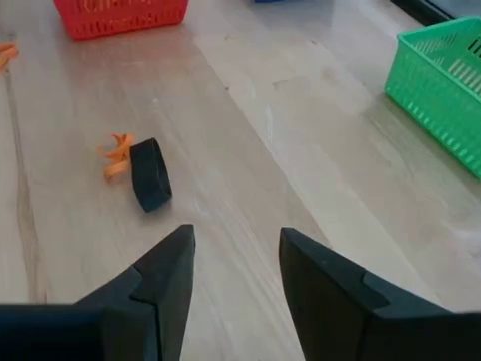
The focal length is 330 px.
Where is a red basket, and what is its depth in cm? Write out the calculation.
Location: (94, 18)
Edge pixels: (63, 20), (181, 20)
Size in the image = 181 - 63 = 118 px
Physical size ≈ 12.5 cm
Distance from the camera = focal length · physical size / size in the image = 330 · 12.5 / 118 = 35.0 cm
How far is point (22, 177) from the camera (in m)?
0.242
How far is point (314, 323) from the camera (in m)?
0.079
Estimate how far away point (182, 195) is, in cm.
24.5
